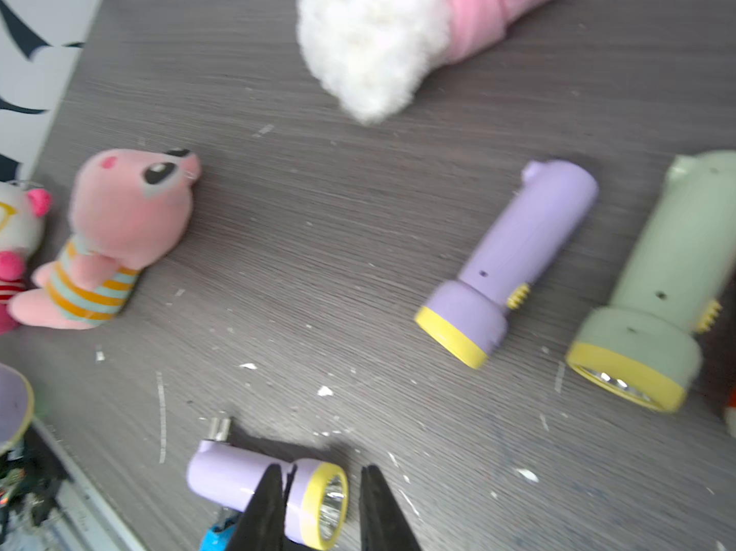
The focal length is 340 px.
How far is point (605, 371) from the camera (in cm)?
16.2
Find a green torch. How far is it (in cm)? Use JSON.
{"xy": [636, 353], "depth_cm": 15.6}
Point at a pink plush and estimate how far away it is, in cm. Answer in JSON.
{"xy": [130, 197], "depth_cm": 29.4}
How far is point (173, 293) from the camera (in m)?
0.358
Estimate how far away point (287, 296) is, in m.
0.296
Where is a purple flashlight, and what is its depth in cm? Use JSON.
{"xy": [462, 314], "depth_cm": 19.3}
